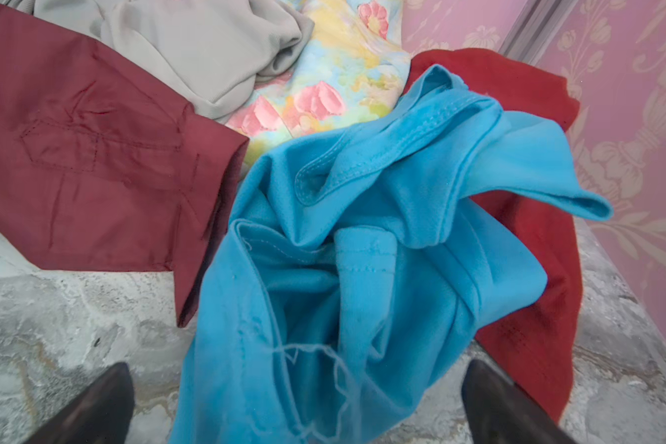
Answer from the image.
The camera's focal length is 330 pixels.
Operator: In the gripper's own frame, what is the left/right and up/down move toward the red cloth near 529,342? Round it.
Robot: You'd move 15 cm right and 9 cm down.
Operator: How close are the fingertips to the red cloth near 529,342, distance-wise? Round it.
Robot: Around 19 cm, I'd say.
